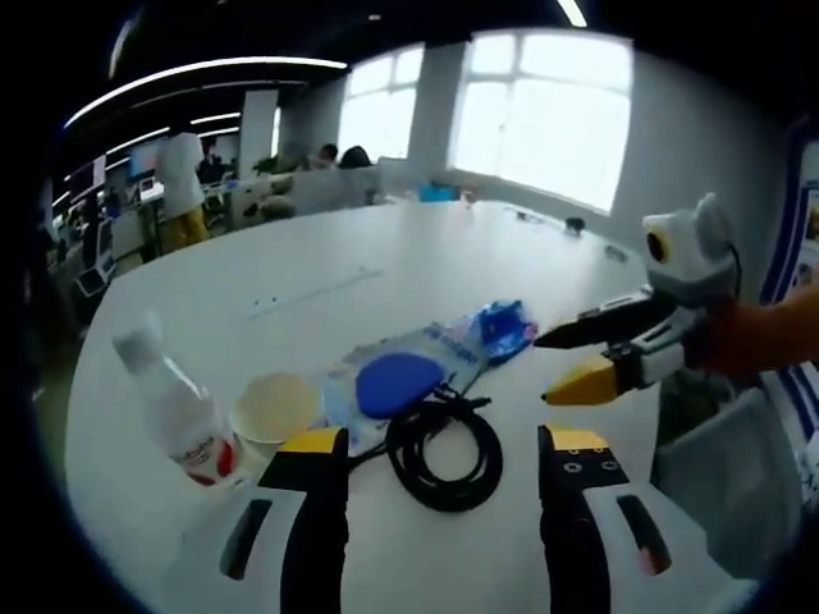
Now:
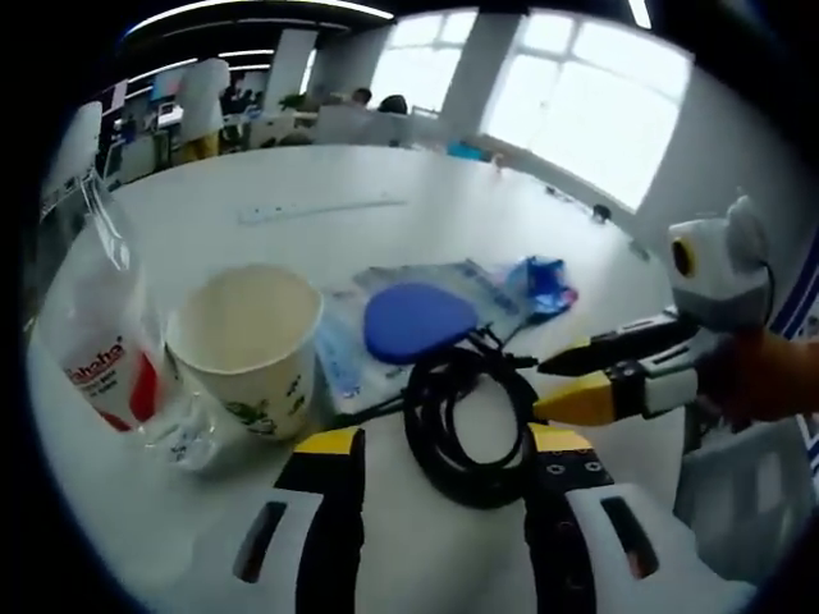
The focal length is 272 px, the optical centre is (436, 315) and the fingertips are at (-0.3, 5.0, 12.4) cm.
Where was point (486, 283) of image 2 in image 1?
[450, 341]
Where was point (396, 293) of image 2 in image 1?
[378, 364]
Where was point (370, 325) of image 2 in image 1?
[361, 392]
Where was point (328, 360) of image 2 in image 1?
[333, 422]
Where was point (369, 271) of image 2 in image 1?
[355, 351]
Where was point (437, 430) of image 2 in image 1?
[412, 461]
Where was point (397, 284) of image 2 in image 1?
[378, 357]
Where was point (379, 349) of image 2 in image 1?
[369, 409]
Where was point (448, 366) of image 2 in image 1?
[418, 415]
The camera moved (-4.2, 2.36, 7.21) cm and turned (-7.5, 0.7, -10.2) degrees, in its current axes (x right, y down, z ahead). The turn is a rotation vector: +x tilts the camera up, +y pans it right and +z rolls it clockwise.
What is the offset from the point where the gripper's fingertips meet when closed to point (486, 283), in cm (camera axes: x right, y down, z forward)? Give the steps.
In image 1: (450, 341)
Lens distortion: small
Without the rotation = (450, 341) rotated by (7.5, -0.7, 10.2) degrees = (445, 307)
Parallax in x = 445 - 486 = -41 px
Pixels from centre = 445 - 436 = 9 px
Depth = (focal length * move right - pixels from centre * move ahead) / parallax = (272 * (-4.2) - 9 * 7.21) / (-41) = (-1142.4 - 64.89) / (-41) = -1207.29 / (-41) = 29.4 cm
Right of the camera ~ 5.6 cm
Down from the camera ~ -3.5 cm
From the fingertips = (right, down, depth) - fingertips = (5.6, -3.5, 29.4) - (-0.3, 5.0, 12.4) = (5.9, -8.5, 17.0) cm
Between the fingers? no
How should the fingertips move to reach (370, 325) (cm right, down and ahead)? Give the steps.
In image 1: (361, 392)
Lens distortion: too large to triangulate
Estimated depth ~ 20.3 cm
Right of the camera = (x - centre x) * depth / focal length = (370 - 436) * 20.3 / 272 = -4.9 cm
Down from the camera = (y - centre y) * depth / focal length = (325 - 315) * 20.3 / 272 = 0.7 cm
From the fingertips = (right, down, depth) - fingertips = (-4.9, 0.7, 20.3) - (-0.3, 5.0, 12.4) = (-4.6, -4.3, 7.9) cm
Between the fingers? no
